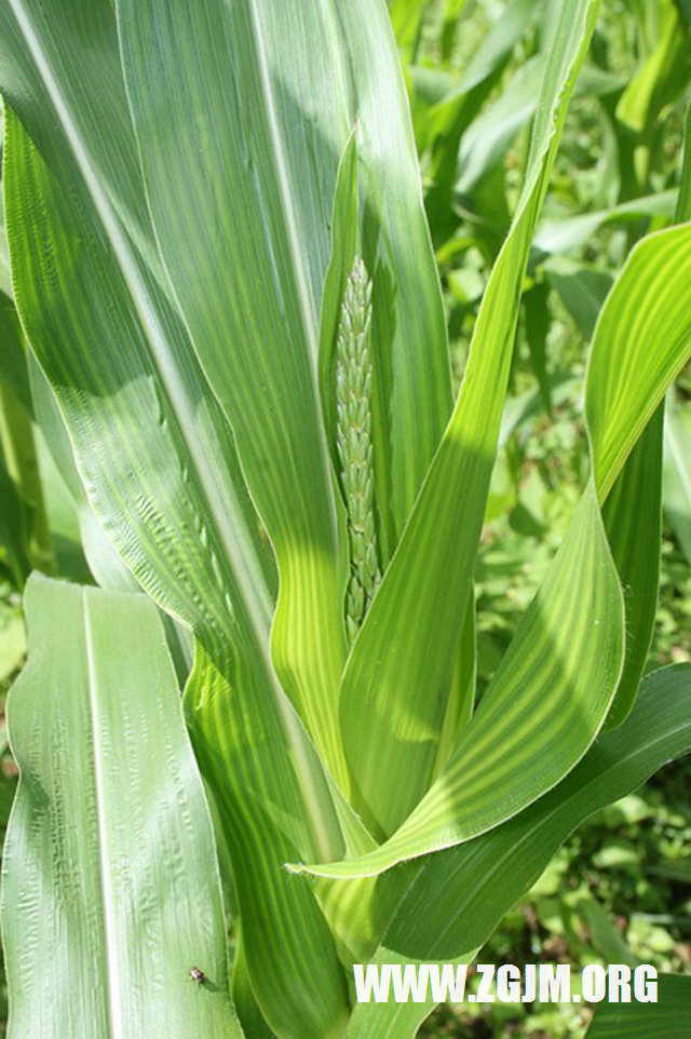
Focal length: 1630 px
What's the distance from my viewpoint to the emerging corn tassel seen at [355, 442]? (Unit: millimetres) 716 millimetres
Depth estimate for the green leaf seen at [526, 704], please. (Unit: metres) 0.735 metres
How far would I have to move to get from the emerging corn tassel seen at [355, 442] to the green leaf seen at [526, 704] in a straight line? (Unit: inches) 5.6 inches
